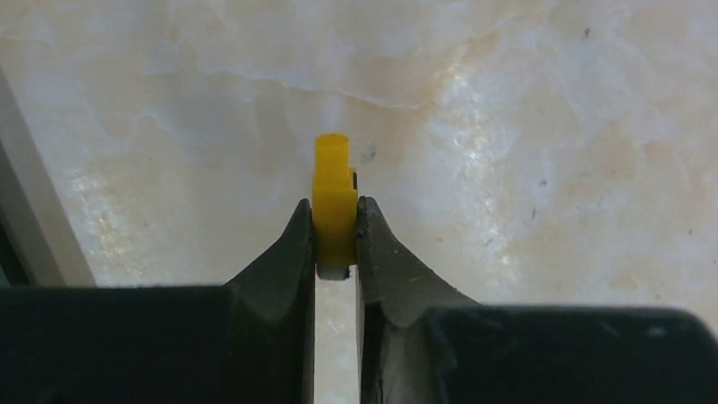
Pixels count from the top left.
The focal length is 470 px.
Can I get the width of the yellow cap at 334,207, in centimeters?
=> 1.1
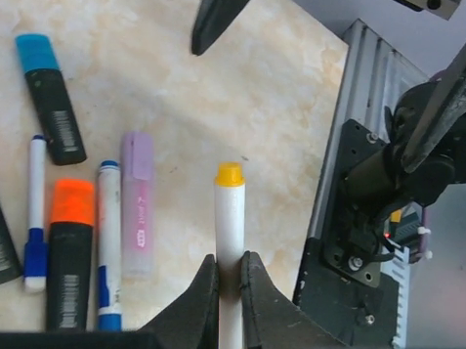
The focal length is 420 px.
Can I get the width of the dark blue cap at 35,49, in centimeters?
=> 2.5
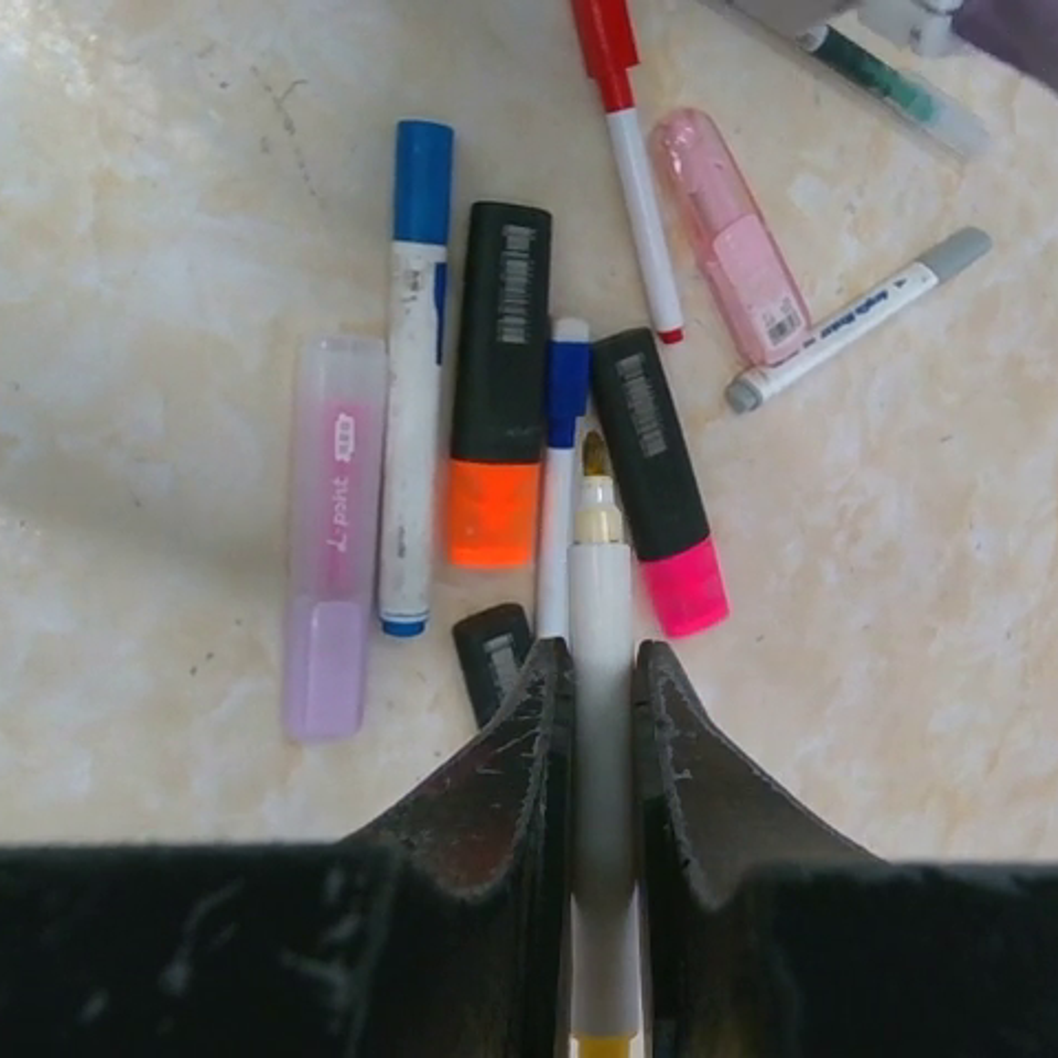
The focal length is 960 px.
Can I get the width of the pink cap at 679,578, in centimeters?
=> 2.5
